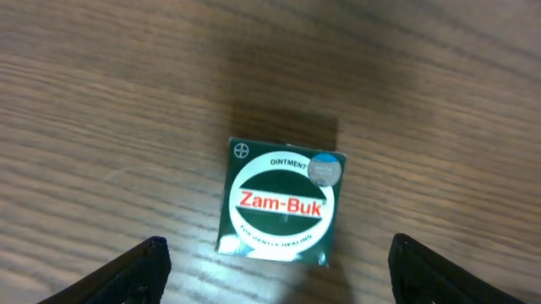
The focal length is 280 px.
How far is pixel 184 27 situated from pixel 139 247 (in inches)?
5.29

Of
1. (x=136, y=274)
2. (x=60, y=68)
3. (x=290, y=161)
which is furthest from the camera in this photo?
(x=60, y=68)

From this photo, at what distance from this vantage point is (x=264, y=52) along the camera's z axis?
0.545 ft

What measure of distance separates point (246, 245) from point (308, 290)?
0.063 meters

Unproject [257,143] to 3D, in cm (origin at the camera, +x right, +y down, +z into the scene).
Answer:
(-0.8, -0.5, 14.4)

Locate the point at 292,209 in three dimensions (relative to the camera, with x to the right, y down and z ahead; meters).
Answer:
(0.010, 0.030, 0.144)

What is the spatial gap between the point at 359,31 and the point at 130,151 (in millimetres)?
159

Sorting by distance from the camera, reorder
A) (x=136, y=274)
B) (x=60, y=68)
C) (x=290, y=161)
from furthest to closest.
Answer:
(x=60, y=68) → (x=290, y=161) → (x=136, y=274)

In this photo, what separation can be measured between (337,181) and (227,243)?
6.6 cm

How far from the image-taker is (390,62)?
167mm

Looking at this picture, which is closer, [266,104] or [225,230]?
[225,230]

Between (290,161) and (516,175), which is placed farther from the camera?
(516,175)

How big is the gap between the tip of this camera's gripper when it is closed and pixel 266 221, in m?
0.049

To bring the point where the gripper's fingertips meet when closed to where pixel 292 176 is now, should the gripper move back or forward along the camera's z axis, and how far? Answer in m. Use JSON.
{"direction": "forward", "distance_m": 0.048}

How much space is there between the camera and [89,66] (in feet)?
0.545

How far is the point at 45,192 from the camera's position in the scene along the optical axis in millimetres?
171

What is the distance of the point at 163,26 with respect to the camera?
16.5 cm

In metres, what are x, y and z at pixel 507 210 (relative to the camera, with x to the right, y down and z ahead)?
(0.150, 0.037, 0.174)

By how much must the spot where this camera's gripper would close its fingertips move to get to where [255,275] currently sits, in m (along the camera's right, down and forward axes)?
(-0.010, 0.045, 0.080)

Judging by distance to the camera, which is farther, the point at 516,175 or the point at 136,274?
the point at 516,175

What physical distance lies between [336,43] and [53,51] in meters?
0.172

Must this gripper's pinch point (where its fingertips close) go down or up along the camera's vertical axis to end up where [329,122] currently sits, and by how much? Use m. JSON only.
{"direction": "up", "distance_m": 0.052}

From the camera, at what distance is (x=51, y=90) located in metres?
0.167

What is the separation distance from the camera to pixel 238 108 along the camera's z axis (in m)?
0.168

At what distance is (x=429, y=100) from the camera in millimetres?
169

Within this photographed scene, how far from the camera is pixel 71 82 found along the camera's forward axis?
0.547ft

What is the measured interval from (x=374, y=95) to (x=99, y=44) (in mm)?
170
